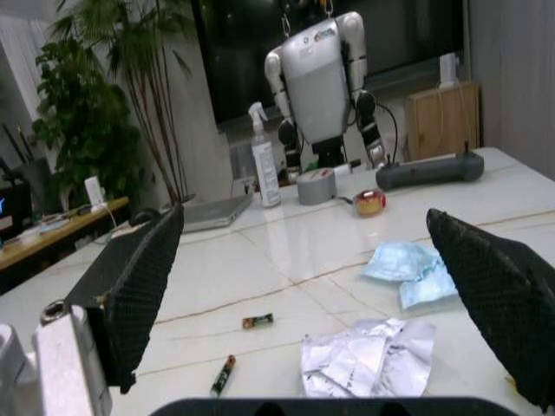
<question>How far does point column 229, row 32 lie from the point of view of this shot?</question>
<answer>2.32 meters.</answer>
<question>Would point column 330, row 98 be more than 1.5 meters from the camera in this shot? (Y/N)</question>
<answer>N.</answer>
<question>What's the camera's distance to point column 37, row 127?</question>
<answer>2.55 meters.</answer>
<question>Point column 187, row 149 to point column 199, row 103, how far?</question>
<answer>0.39 meters.</answer>
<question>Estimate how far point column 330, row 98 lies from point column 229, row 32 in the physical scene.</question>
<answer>1.73 meters.</answer>
